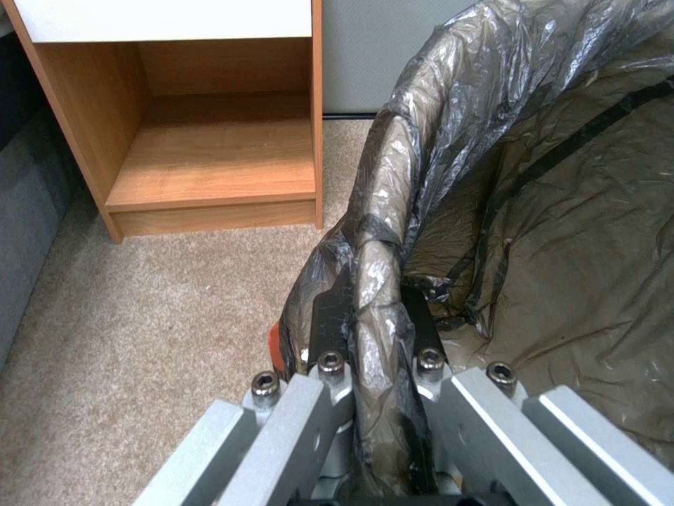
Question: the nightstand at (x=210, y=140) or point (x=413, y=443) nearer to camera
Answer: Point (x=413, y=443)

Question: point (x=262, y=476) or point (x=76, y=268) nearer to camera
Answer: Point (x=262, y=476)

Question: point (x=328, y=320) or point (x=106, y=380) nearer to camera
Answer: Point (x=328, y=320)

